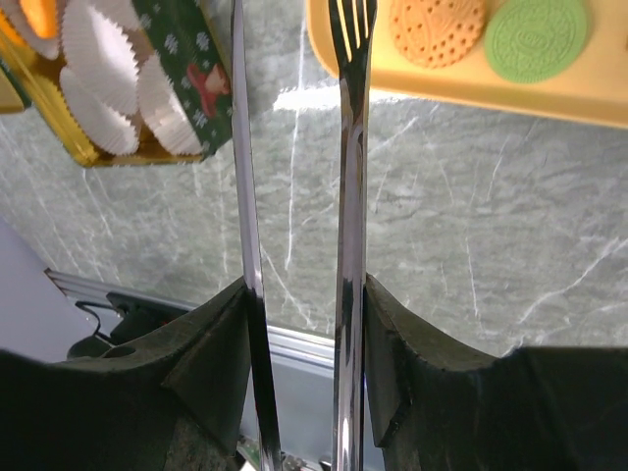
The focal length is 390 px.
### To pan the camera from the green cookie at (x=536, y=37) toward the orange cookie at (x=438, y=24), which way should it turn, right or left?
left

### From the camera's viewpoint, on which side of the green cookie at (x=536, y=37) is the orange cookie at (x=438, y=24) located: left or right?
left

